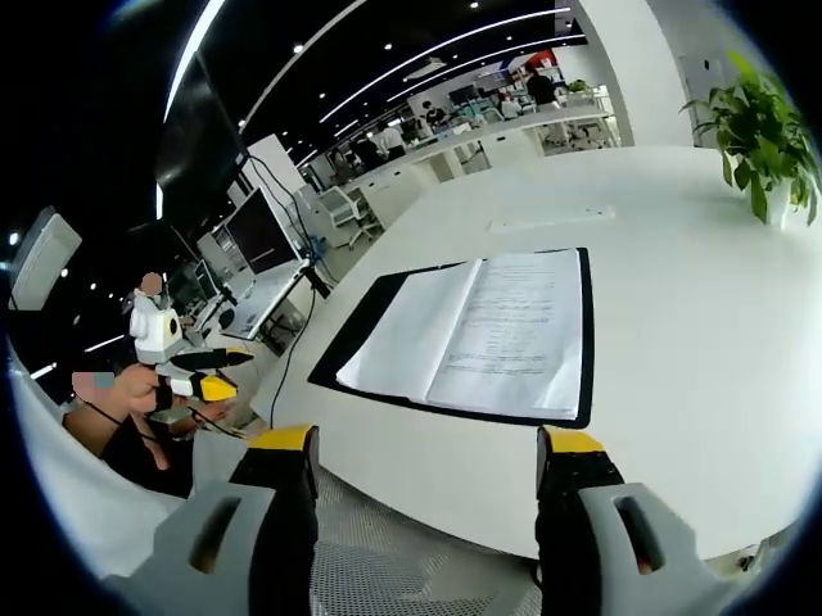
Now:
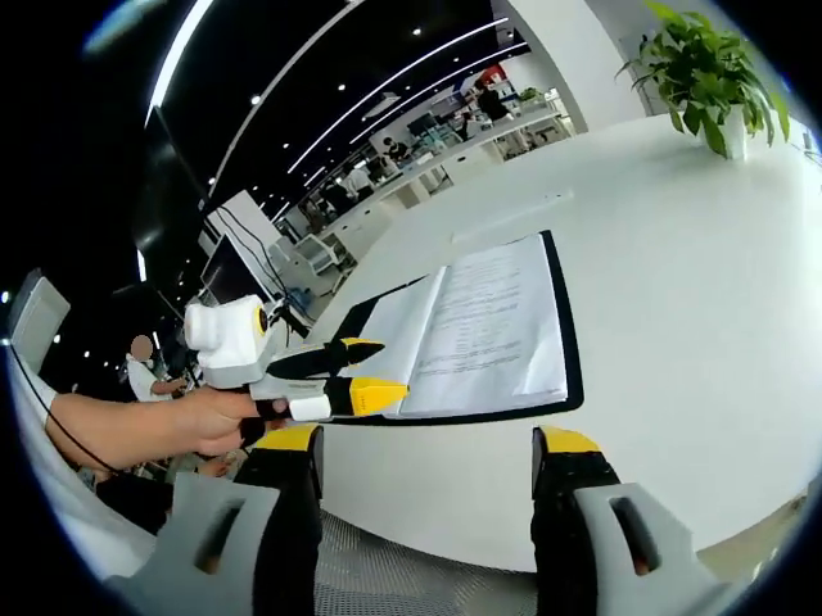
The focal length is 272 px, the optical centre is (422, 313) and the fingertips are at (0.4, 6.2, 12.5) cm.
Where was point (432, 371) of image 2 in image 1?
[461, 367]
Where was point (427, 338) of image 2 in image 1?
[458, 332]
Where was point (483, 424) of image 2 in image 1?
[501, 423]
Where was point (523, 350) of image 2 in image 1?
[548, 367]
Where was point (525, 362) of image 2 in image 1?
[548, 379]
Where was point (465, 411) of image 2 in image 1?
[488, 410]
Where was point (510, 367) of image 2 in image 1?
[534, 380]
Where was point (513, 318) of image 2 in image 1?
[542, 332]
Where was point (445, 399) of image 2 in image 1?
[471, 396]
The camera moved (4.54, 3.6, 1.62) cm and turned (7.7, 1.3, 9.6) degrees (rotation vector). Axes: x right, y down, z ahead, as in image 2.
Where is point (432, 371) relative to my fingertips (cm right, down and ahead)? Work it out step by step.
Same point in image 1: (461, 367)
Lens distortion: small
With the camera's turn undone = (461, 367) rotated by (-7.7, -1.3, -9.6) degrees = (468, 399)
Shift in x = 468 - 432 = 36 px
Pixels from centre = 468 - 422 = 46 px
Depth = (focal length * move right - pixels from centre * move ahead) / shift = (272 * 4.54 - 46 * 1.62) / 36 = (1234.88 - 74.52) / 36 = 1160.36 / 36 = 32.2 cm
Right of the camera = (x - centre x) * depth / focal length = (432 - 422) * 32.2 / 272 = 1.2 cm
Down from the camera = (y - centre y) * depth / focal length = (371 - 313) * 32.2 / 272 = 6.9 cm
Offset = (right, down, depth) - fingertips = (1.2, 6.9, 32.2) - (0.4, 6.2, 12.5) = (0.8, 0.7, 19.7) cm
If I closed now, would that point be between the fingertips? no
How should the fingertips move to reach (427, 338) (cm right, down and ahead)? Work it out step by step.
Same point in image 1: (458, 332)
Lens distortion: small
With the camera's turn undone = (458, 332) rotated by (-7.7, -1.3, -9.6) degrees = (458, 363)
Shift in x = 458 - 427 = 31 px
Pixels from centre = 458 - 422 = 36 px
Depth = (focal length * move right - pixels from centre * move ahead) / shift = (272 * 4.54 - 36 * 1.62) / 31 = (1234.88 - 58.32) / 31 = 1176.56 / 31 = 38.0 cm
Right of the camera = (x - centre x) * depth / focal length = (427 - 422) * 38.0 / 272 = 0.7 cm
Down from the camera = (y - centre y) * depth / focal length = (338 - 313) * 38.0 / 272 = 3.5 cm
Offset = (right, down, depth) - fingertips = (0.7, 3.5, 38.0) - (0.4, 6.2, 12.5) = (0.3, -2.7, 25.5) cm
If I closed now, would that point be between the fingertips? no
